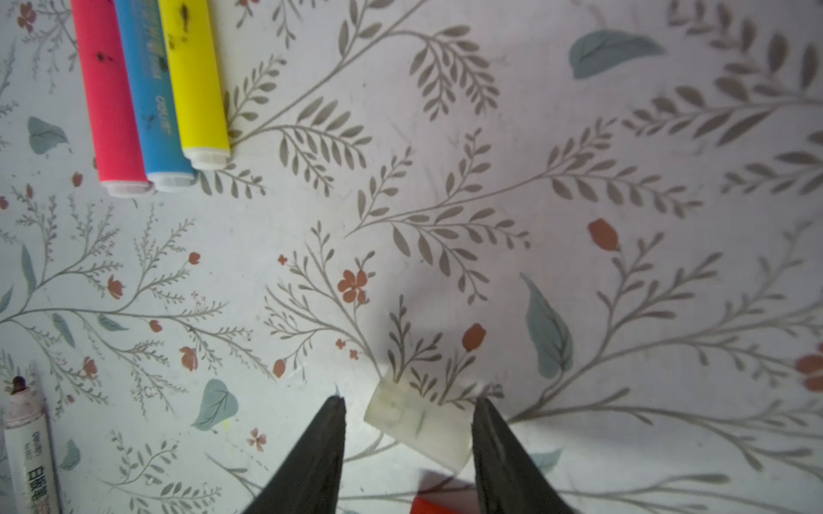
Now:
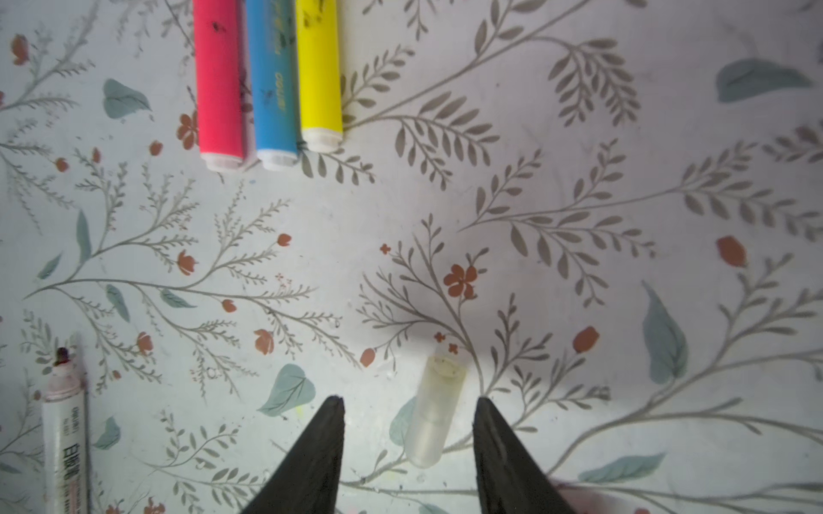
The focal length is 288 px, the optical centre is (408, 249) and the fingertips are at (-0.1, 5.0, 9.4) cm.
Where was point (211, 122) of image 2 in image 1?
[108, 151]
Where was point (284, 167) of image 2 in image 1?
[179, 187]
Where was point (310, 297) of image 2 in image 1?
[223, 312]
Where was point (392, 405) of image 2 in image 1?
[305, 414]
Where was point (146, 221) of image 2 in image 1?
[77, 250]
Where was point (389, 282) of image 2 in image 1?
[289, 292]
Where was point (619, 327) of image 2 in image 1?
[504, 322]
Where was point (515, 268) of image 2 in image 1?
[400, 269]
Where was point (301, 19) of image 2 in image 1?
[167, 42]
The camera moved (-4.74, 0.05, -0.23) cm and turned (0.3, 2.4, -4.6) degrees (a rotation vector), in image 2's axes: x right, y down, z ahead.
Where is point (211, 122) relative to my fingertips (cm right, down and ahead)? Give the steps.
Same point in image 1: (108, 151)
Lens distortion: small
Corrected for the turn = (108, 151) rotated by (-0.3, -2.4, 4.6) degrees = (92, 123)
Shift in x = 92 - 211 = -119 px
Pixels from centre = 92 - 408 = -316 px
Depth = (focal length · move right - pixels from centre · move ahead) / shift = (288 · (-4.74) - (-316) · (-0.23)) / (-119) = (-1365.12 - 72.68) / (-119) = -1437.8 / (-119) = 12.1 cm
Right of the camera ≈ -8.3 cm
Down from the camera ≈ -5.0 cm
From the fingertips = (right, down, depth) - fingertips = (-8.3, -5.0, 12.1) - (-0.1, 5.0, 9.4) = (-8.2, -10.0, 2.7) cm
Would closing now pinch that exact spot? no
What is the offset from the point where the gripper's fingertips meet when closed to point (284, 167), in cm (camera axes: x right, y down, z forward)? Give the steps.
Same point in image 1: (179, 187)
Lens distortion: small
Corrected for the turn = (179, 187) rotated by (-0.3, -2.4, 4.6) degrees = (165, 167)
Shift in x = 165 - 284 = -119 px
Pixels from centre = 165 - 408 = -243 px
Depth = (focal length · move right - pixels from centre · move ahead) / shift = (288 · (-4.74) - (-243) · (-0.23)) / (-119) = (-1365.12 - 55.89) / (-119) = -1421.01 / (-119) = 11.9 cm
Right of the camera ≈ -5.2 cm
Down from the camera ≈ -3.2 cm
From the fingertips = (right, down, depth) - fingertips = (-5.2, -3.2, 11.9) - (-0.1, 5.0, 9.4) = (-5.1, -8.2, 2.5) cm
Would closing now pinch that exact spot? no
